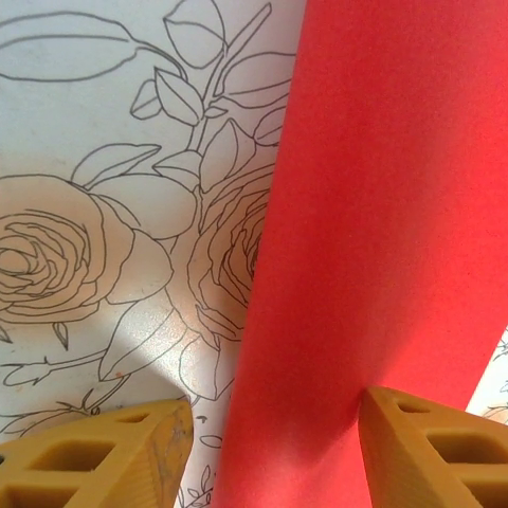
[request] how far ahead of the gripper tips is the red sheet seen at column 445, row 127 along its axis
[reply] 0.8 cm
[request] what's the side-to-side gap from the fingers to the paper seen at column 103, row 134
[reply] left 2.5 cm
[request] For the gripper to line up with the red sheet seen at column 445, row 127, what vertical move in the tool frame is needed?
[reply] up 6.0 cm
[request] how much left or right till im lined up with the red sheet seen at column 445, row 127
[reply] right 3.2 cm
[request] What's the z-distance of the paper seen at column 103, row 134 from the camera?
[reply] 6.2 cm
